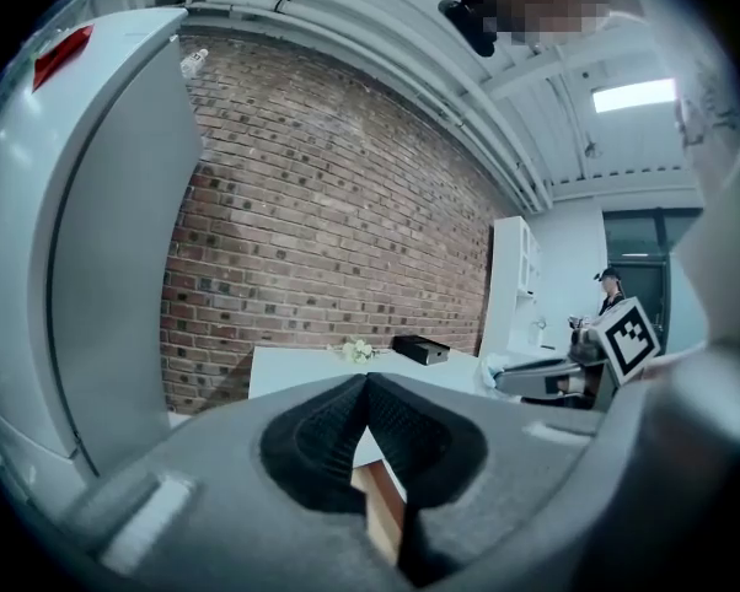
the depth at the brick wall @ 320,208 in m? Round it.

0.8

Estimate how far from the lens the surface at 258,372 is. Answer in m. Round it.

0.5

